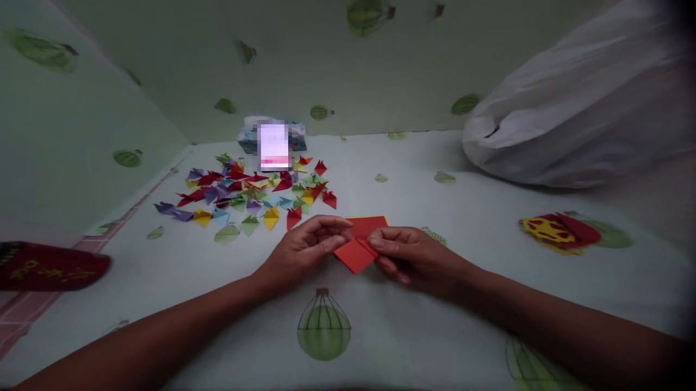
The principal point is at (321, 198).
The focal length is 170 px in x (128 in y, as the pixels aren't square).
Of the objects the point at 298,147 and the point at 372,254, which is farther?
the point at 298,147

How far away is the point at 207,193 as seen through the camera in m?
0.35

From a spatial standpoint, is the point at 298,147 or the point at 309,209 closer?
the point at 309,209

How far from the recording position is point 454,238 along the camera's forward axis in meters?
0.27

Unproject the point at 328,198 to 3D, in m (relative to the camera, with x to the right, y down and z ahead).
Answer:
(0.014, -0.001, 0.338)

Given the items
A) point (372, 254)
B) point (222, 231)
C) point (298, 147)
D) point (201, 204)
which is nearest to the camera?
point (372, 254)

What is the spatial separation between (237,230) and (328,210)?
0.17 m

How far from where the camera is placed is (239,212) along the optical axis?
33.8 cm

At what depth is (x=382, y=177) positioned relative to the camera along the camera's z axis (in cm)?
37.7

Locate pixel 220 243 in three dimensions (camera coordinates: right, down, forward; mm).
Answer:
(-175, 101, 291)

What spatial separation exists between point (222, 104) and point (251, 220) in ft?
1.32

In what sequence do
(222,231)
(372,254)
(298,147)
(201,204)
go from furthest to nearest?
(298,147) → (201,204) → (222,231) → (372,254)

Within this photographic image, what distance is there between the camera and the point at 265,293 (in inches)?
7.23

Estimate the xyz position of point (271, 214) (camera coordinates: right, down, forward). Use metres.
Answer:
(-0.094, 0.038, 0.316)

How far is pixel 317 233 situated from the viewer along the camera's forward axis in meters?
0.23

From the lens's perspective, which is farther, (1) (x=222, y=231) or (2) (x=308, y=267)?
(1) (x=222, y=231)

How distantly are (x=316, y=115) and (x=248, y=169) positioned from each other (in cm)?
27.0

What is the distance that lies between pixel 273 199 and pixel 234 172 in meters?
0.15

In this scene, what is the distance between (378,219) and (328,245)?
13.6 cm

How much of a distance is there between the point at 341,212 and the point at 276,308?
20.5 centimetres

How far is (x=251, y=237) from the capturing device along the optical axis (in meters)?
0.30

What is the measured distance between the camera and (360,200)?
338 millimetres

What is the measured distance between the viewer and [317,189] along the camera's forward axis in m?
0.34
